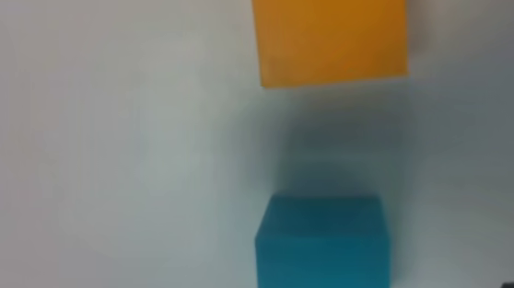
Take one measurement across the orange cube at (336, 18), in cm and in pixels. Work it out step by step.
Actual size: about 4.1 cm
Edge pixels: (254, 21), (406, 16)
Size in pixels = sqrt((406 - 254)^2 + (21 - 16)^2) = 152 px
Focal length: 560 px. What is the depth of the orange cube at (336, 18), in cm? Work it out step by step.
Depth = focal length * actual size / size in pixels = 560 * 4.1 / 152 = 15.1 cm
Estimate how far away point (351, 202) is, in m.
0.199
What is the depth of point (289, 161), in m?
0.204
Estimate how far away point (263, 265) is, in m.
0.171
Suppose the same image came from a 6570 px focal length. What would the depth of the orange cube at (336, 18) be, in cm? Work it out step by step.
Depth = focal length * actual size / size in pixels = 6570 * 4.1 / 152 = 177.2 cm
